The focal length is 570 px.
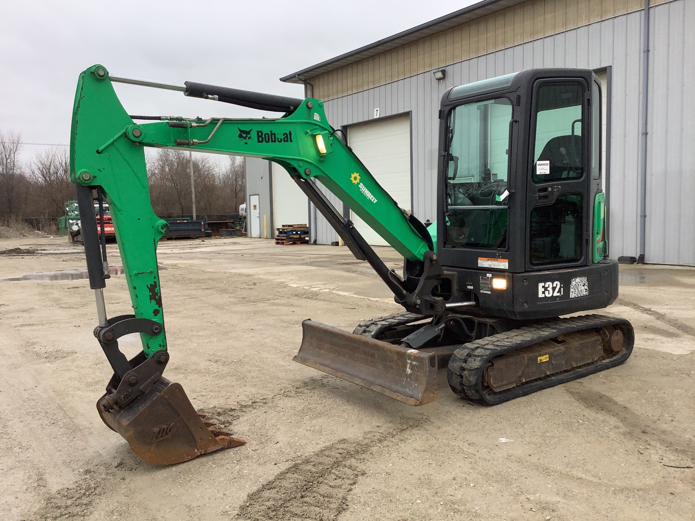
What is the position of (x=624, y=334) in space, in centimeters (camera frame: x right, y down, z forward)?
(294, 78, 604)

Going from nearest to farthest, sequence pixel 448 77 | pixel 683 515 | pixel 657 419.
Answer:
pixel 683 515, pixel 657 419, pixel 448 77

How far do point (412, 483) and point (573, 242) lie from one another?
293cm

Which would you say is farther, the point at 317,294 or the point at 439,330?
the point at 317,294

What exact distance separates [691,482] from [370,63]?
839 inches

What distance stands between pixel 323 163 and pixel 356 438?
2.18 meters

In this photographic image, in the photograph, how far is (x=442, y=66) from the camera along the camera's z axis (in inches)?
776

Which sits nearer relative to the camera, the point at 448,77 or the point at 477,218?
the point at 477,218

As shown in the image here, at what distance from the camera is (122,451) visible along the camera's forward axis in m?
4.11

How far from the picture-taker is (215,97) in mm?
4199

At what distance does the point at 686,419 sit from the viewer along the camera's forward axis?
4445mm

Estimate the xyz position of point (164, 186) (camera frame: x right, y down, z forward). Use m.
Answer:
(-18.69, -7.55, 58.06)

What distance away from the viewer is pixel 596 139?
5.36m

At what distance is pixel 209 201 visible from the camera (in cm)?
5769

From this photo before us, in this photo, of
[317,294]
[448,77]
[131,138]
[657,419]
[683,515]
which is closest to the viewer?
[683,515]

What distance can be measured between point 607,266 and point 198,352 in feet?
15.4

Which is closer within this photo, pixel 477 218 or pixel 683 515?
pixel 683 515

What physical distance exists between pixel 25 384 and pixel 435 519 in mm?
4589

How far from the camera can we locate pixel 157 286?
150 inches

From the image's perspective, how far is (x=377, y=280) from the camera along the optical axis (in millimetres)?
13195

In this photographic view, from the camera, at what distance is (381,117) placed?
22.3 m

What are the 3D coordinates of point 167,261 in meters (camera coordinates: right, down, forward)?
(-6.28, 0.02, 19.88)

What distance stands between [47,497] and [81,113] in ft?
7.81
